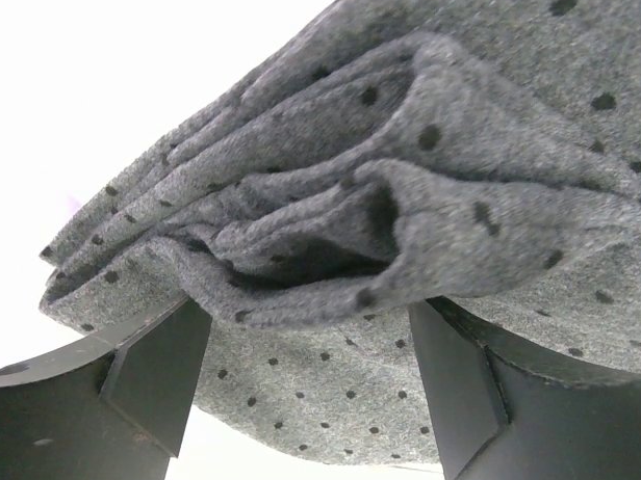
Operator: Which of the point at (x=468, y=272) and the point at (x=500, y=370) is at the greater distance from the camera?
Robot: point at (x=468, y=272)
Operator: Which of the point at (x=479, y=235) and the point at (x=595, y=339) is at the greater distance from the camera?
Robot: point at (x=595, y=339)
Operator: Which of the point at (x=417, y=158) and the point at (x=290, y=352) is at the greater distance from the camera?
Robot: point at (x=290, y=352)
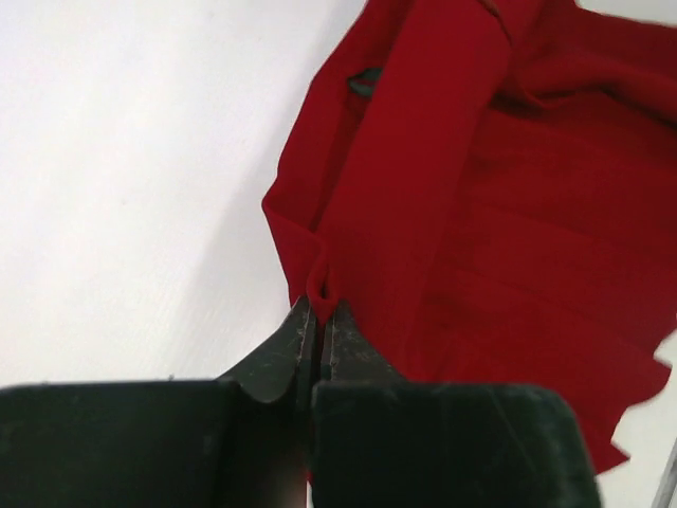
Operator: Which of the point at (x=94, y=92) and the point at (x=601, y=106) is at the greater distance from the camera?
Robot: point at (x=94, y=92)
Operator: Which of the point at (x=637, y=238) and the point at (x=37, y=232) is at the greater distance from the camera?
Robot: point at (x=37, y=232)
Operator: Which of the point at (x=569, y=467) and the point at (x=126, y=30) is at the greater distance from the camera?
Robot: point at (x=126, y=30)
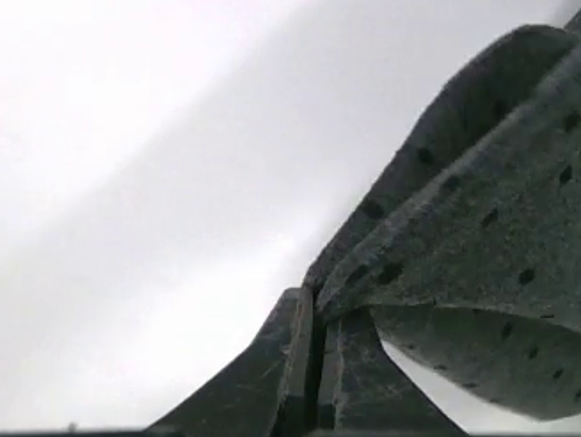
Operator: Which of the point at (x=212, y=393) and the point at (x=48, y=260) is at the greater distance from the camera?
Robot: point at (x=48, y=260)
